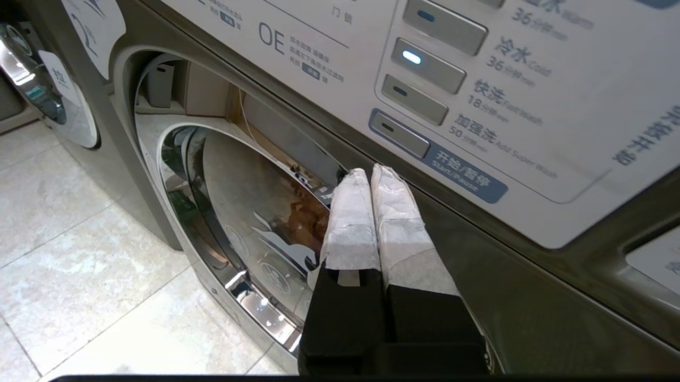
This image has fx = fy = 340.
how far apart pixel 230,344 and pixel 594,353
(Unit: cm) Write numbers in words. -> ninety centimetres
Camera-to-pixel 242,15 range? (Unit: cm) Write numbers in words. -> seventeen centimetres
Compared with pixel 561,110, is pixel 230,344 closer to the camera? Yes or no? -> no
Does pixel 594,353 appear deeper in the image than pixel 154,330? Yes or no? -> no
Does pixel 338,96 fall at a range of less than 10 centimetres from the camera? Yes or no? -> no
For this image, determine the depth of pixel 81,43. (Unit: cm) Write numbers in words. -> forty-eight centimetres
